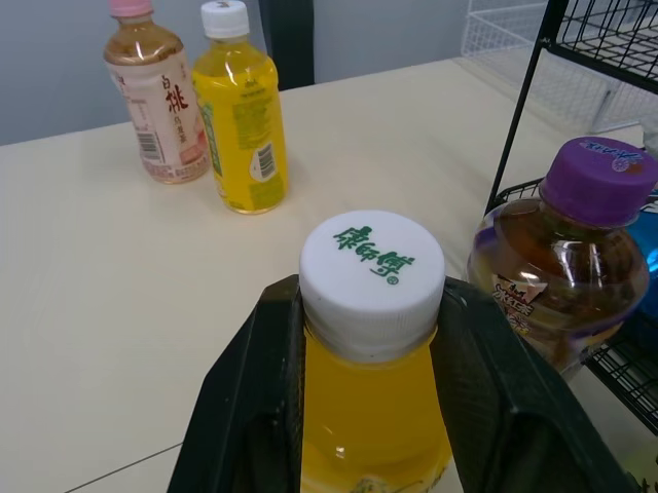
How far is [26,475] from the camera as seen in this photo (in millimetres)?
205

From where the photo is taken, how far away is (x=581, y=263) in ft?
0.45

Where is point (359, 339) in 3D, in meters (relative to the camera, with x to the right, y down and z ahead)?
(0.005, 0.018, 0.078)

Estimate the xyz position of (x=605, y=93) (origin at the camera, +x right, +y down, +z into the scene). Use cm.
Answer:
(28.8, -16.2, 42.2)

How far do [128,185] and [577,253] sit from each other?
37.6 cm

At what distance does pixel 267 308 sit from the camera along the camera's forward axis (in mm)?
79

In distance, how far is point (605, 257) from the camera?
13.7 cm

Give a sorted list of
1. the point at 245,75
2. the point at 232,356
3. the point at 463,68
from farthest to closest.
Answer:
the point at 463,68 > the point at 245,75 > the point at 232,356

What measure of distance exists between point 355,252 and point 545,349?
11.0 cm

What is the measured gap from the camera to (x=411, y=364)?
8.8 centimetres

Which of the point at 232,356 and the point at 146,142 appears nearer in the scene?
the point at 232,356

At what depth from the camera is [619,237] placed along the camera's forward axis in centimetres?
13.9

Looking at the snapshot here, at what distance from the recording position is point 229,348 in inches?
2.77

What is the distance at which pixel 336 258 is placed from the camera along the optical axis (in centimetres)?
8.4

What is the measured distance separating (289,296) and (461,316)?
0.112 feet

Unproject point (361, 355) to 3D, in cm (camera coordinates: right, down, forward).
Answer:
(0.6, 2.2, 8.2)

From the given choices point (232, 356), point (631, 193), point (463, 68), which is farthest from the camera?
point (463, 68)

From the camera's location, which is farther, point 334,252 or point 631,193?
point 631,193

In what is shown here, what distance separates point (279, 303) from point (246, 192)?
0.27m

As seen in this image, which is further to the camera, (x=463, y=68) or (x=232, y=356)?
(x=463, y=68)

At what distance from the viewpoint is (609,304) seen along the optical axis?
138mm

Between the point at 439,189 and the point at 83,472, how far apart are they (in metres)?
0.33

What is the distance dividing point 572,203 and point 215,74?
23.5 centimetres
